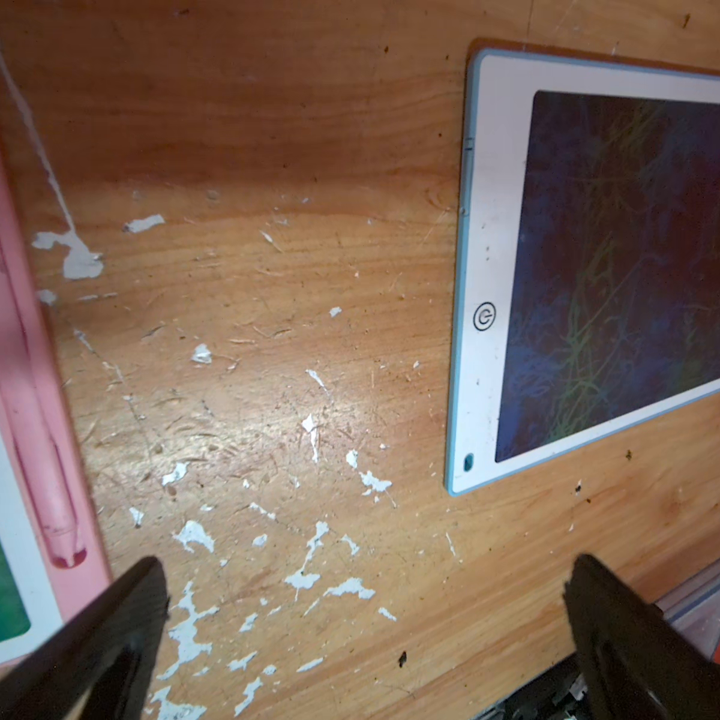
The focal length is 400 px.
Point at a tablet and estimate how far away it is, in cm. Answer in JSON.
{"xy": [638, 178], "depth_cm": 19.8}
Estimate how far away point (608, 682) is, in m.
0.08
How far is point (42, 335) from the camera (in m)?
0.12
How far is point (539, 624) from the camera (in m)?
0.31
